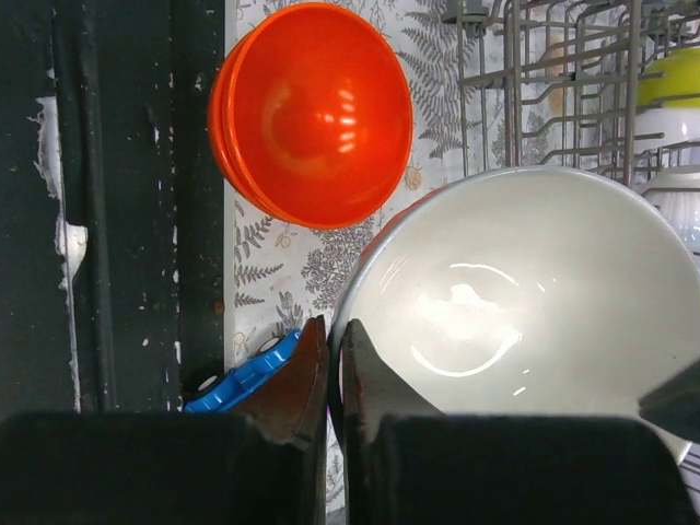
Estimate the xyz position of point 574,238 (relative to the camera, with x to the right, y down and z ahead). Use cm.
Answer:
(7.4, -0.8, 15.8)

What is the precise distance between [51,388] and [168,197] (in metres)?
0.124

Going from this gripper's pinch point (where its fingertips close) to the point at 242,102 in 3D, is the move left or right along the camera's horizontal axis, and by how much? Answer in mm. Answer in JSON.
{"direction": "left", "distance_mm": 49}

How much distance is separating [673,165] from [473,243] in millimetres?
445

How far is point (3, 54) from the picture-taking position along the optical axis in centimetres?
22.2

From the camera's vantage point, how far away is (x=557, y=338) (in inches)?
7.04

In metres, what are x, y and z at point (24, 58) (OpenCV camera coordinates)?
(-0.160, -0.100, 0.227)

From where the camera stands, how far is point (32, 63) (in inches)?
9.02

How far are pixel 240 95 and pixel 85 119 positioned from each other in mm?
89

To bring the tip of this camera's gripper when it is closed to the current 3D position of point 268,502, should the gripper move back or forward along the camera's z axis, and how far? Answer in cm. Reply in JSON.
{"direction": "back", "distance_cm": 10.8}

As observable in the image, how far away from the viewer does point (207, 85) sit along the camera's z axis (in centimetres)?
28.5

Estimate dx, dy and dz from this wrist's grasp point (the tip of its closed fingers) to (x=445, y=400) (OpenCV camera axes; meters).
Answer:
(0.040, 0.032, 0.028)

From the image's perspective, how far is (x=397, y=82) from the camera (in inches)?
10.53

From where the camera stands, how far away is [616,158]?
53.6 cm

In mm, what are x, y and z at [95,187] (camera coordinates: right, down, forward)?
(-139, -41, 253)

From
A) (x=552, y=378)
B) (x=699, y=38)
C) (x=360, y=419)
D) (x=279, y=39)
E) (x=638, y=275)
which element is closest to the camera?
(x=360, y=419)

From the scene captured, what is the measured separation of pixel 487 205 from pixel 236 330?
0.217 meters

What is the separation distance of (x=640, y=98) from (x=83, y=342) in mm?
534

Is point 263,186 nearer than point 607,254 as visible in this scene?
No

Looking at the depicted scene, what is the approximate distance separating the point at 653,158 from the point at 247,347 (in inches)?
18.75

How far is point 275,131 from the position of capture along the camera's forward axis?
10.36 inches

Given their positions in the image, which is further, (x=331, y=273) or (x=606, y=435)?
(x=331, y=273)

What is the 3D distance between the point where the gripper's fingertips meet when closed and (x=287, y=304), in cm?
19.4

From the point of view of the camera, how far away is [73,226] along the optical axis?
0.250 meters

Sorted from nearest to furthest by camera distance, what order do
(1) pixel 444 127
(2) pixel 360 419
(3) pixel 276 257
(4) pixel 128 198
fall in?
(2) pixel 360 419 < (4) pixel 128 198 < (3) pixel 276 257 < (1) pixel 444 127

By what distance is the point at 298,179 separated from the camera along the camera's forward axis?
10.75 inches

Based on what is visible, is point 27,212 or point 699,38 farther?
point 699,38
